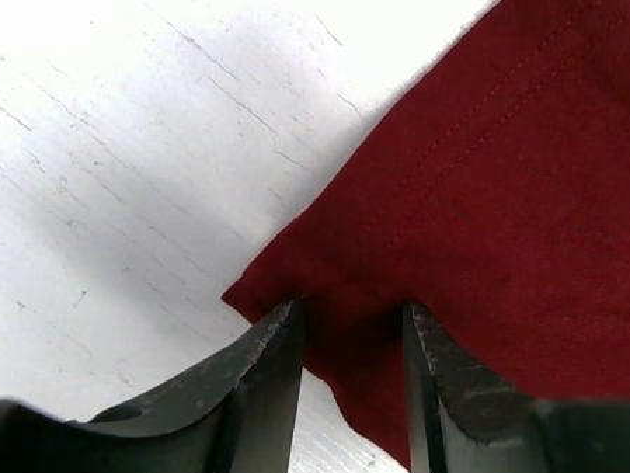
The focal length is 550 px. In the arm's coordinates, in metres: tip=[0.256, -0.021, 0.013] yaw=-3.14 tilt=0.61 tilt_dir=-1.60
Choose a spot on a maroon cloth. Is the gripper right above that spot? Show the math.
Maroon cloth: at (598, 190)
Where the gripper would land: (351, 314)
Offset right in the picture ≈ 0.063 m
Offset up in the picture ≈ 0.034 m
Picture right, in the arm's axes = (cos(yaw), sin(yaw)) = (cos(-3.14), sin(-3.14)) = (-1.000, -0.002)
Picture up, in the arm's axes = (-sin(yaw), cos(yaw)) = (0.002, -1.000)
Move = offset right * picture right + offset up * picture up = 0.063 * (-1.000, -0.002) + 0.034 * (0.002, -1.000) = (-0.063, -0.034) m
Target = tip + move = (0.256, -0.021) + (-0.063, -0.034) = (0.193, -0.055) m
Length of the move = sqrt((-0.063)^2 + (-0.034)^2) = 0.072 m
Lined up (within 0.02 m)? 0.072 >= 0.02, so no
